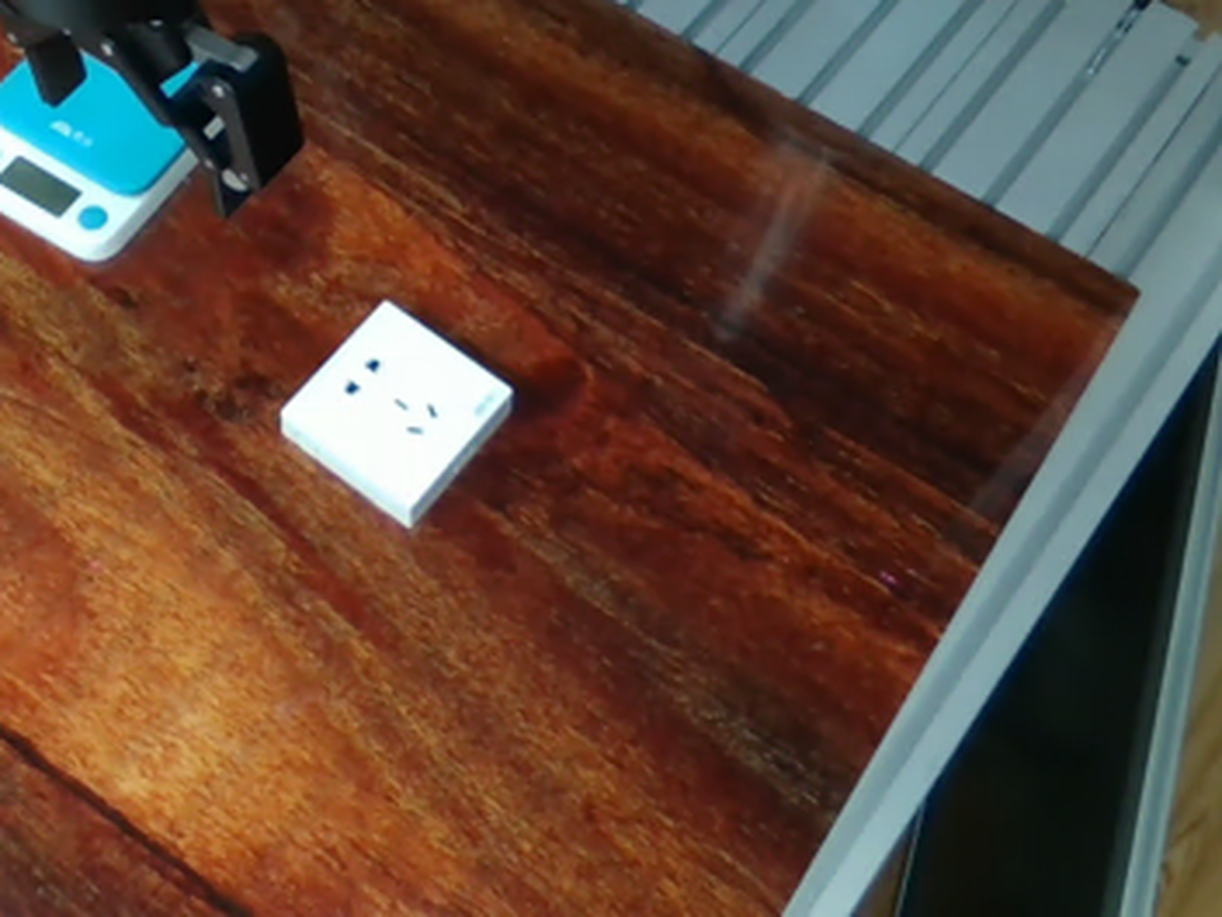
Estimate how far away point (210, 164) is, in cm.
58.9
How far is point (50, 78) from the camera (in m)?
0.642
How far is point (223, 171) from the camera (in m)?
0.588
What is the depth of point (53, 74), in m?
0.643
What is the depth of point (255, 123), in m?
0.556
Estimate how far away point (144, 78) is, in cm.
56.4
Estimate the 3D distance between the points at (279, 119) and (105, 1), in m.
0.081
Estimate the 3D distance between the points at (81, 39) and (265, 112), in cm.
8.1
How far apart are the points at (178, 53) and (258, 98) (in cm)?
3.1
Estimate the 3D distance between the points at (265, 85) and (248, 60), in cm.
1.4
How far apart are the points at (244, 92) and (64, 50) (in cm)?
13.2
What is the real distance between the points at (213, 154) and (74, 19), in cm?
7.9
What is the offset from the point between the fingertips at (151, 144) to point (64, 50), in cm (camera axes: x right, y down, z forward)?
-3.3, -3.7, -0.6
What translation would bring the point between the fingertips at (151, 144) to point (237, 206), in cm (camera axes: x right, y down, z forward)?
3.9, 2.7, -3.0
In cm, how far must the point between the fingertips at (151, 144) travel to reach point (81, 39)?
7.1
